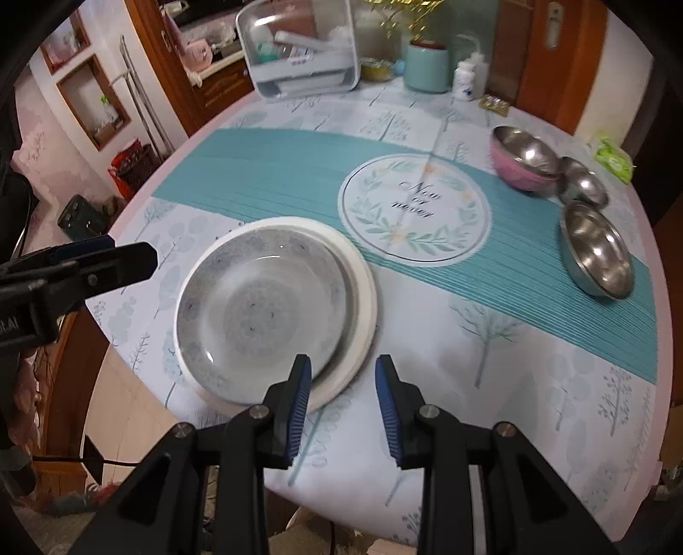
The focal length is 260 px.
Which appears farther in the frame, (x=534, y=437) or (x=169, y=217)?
(x=169, y=217)

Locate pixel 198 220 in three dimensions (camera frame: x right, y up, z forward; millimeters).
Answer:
(-218, 111, 341)

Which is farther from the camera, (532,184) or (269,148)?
(269,148)

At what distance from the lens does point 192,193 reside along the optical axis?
0.38 m

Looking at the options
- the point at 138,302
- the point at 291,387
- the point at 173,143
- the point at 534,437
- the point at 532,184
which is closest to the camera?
the point at 291,387

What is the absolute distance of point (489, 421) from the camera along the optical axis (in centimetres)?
19.7

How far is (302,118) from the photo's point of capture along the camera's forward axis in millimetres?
436

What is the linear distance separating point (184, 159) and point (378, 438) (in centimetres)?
61.6

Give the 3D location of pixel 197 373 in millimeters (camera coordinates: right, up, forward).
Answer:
(-136, -74, 209)

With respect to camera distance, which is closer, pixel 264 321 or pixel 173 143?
pixel 264 321

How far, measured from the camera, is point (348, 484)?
18.9 centimetres

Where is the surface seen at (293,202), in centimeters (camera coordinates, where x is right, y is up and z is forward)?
(-6.5, 12.2, 33.0)

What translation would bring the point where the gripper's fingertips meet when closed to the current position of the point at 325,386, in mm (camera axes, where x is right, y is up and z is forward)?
(-15, -42, 83)

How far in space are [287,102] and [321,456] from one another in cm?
67.5

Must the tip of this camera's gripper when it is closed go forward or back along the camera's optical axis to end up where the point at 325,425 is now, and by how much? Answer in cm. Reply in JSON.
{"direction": "forward", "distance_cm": 8.6}

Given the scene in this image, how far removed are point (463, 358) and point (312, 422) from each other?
15.4 cm

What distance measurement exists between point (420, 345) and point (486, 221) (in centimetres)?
18.7

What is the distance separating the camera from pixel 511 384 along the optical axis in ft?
0.68

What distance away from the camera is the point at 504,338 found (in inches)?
8.98

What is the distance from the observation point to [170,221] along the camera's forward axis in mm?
354

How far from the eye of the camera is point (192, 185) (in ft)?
1.26

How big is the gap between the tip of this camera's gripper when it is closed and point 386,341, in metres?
0.12

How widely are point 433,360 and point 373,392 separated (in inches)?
2.48

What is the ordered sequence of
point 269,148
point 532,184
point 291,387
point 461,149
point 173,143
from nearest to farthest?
point 291,387
point 532,184
point 461,149
point 269,148
point 173,143

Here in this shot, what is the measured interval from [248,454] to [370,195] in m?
0.32

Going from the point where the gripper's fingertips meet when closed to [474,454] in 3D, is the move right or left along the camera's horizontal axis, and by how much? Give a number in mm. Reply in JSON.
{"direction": "right", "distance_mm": 41}

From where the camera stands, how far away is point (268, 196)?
0.34 meters
